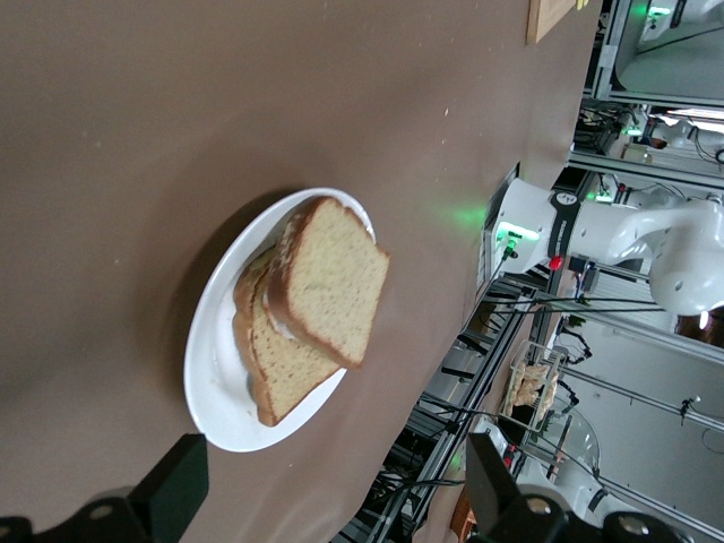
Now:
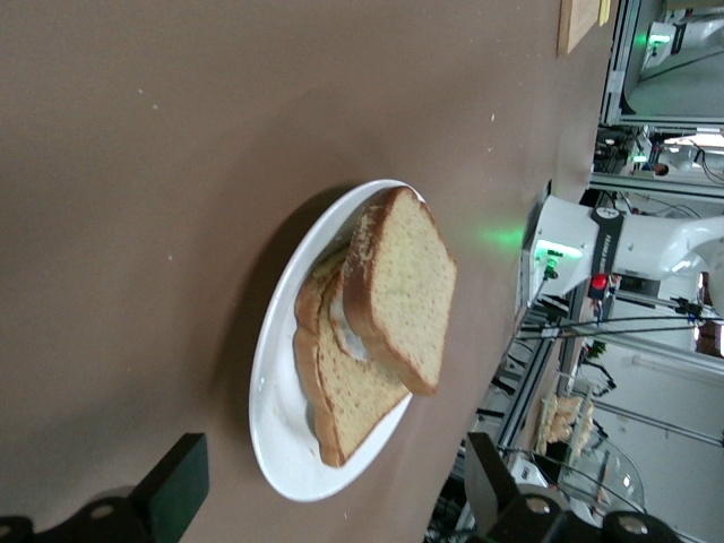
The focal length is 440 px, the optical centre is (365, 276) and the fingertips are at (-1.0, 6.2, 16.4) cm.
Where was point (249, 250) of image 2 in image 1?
[189, 250]
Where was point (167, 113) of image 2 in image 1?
[109, 147]
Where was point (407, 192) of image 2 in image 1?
[330, 202]
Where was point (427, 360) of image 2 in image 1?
[350, 341]
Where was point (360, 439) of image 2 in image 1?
[293, 404]
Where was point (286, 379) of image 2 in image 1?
[226, 354]
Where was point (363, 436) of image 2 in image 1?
[296, 401]
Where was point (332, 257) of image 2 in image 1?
[266, 253]
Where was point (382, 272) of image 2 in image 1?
[301, 272]
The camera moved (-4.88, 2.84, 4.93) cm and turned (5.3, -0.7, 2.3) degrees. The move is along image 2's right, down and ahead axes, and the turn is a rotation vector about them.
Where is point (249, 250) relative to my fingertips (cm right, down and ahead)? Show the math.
In image 1: (189, 250)
Lens distortion: small
Corrected for the turn = (189, 250) rotated by (-5.3, 0.7, -2.3) degrees = (195, 298)
Parallax in x = 195 - 249 = -54 px
Pixels from centre = 195 - 365 = -170 px
Depth = (focal length * move right - pixels from centre * move ahead) / parallax = (440 * (-4.88) - (-170) * 4.93) / (-54) = (-2147.2 - (-838.1)) / (-54) = -1309.1 / (-54) = 24.2 cm
Right of the camera = (x - centre x) * depth / focal length = (249 - 365) * 24.2 / 440 = -6.4 cm
Down from the camera = (y - centre y) * depth / focal length = (250 - 276) * 24.2 / 440 = -1.4 cm
Offset = (right, down, depth) - fingertips = (-6.4, -1.4, 24.2) - (-1.0, 6.2, 16.4) = (-5.4, -7.6, 7.8) cm
Between the fingers? no
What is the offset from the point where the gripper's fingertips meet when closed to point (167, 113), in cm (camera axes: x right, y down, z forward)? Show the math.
In image 1: (109, 147)
Lens distortion: small
Corrected for the turn = (109, 147) rotated by (-5.3, 0.7, -2.3) degrees = (117, 201)
Parallax in y = 201 - 113 = 88 px
Pixels from centre = 201 - 276 = -75 px
Depth = (focal length * move down - pixels from centre * move ahead) / parallax = (440 * 2.84 - (-75) * 4.93) / 88 = (1249.6 - (-369.75)) / 88 = 1619.35 / 88 = 18.4 cm
Right of the camera = (x - centre x) * depth / focal length = (167 - 365) * 18.4 / 440 = -8.3 cm
Down from the camera = (y - centre y) * depth / focal length = (113 - 276) * 18.4 / 440 = -6.8 cm
Offset = (right, down, depth) - fingertips = (-8.3, -6.8, 18.4) - (-1.0, 6.2, 16.4) = (-7.3, -13.0, 2.0) cm
Between the fingers? no
